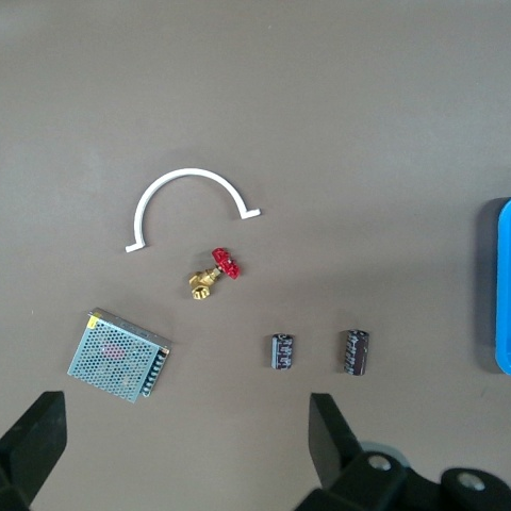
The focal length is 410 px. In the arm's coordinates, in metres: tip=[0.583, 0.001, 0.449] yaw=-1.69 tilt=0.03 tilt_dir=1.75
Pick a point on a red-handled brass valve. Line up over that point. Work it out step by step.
Red-handled brass valve: at (201, 281)
Going straight down, the gripper lands at: (215, 274)
Offset right in the picture ≈ -0.021 m
Offset up in the picture ≈ -0.011 m
Picture right, in the arm's axes = (cos(yaw), sin(yaw)) = (cos(-1.69), sin(-1.69)) = (-0.119, -0.993)
Picture up, in the arm's axes = (-sin(yaw), cos(yaw)) = (0.993, -0.119)
Move = offset right × picture right + offset up × picture up = -0.021 × (-0.119, -0.993) + (-0.011) × (0.993, -0.119) = (-0.008, 0.022) m
Target = tip + move = (0.583, 0.001) + (-0.008, 0.022) = (0.575, 0.023) m
Distance to move = √((-0.008)² + 0.022²) = 0.023 m
Already lined up (within 0.02 m)? 0.023 ≥ 0.02, so no
